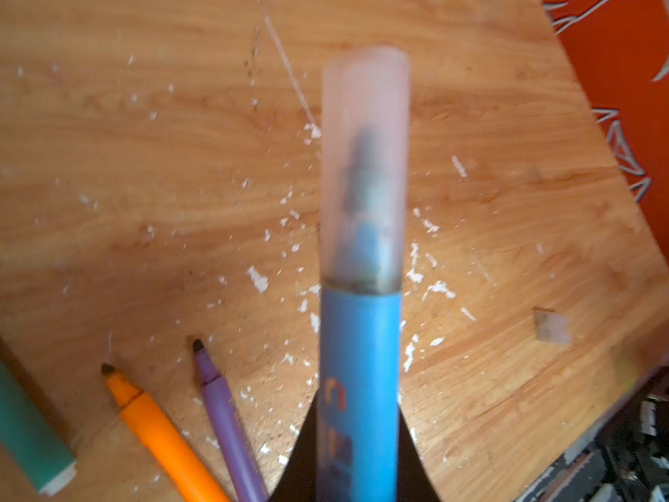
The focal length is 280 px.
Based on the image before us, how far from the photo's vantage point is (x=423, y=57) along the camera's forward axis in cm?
34.6

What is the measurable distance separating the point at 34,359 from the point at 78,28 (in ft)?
0.719

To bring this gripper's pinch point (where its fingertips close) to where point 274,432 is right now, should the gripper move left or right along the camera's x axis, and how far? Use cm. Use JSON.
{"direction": "left", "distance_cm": 4.4}

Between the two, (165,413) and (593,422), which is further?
(593,422)

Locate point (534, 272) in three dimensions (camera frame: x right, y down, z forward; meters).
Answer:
(0.235, 0.023, 0.320)

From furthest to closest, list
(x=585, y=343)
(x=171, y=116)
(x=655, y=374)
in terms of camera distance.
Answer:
1. (x=655, y=374)
2. (x=585, y=343)
3. (x=171, y=116)

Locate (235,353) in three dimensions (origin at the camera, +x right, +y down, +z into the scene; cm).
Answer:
(-6.7, 6.6, 19.9)

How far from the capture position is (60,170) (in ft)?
0.628

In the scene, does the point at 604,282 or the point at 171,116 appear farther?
the point at 604,282

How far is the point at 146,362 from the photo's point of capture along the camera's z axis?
0.182 m

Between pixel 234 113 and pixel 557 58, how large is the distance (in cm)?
58.3

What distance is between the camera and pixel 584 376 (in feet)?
1.007

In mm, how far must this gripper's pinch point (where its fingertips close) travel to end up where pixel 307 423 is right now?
16

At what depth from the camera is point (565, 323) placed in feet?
1.017

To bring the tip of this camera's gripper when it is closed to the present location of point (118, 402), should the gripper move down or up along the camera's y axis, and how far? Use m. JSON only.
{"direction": "down", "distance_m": 0.031}

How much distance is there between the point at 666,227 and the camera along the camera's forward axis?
481mm

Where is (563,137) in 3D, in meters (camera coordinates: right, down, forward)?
(0.359, -0.165, 0.418)

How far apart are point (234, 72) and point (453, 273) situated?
272mm

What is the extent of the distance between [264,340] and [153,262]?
0.089 meters

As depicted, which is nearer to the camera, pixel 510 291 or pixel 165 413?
pixel 165 413

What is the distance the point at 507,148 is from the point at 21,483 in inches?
19.66

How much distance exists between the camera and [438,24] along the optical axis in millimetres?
375

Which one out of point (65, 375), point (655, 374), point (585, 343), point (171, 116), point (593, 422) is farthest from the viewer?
point (655, 374)

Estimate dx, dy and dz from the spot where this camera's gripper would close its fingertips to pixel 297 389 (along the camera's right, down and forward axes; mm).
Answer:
(-30, 45, 111)

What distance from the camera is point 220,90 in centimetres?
24.2

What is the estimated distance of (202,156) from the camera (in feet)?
0.735

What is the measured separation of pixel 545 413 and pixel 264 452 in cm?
27.1
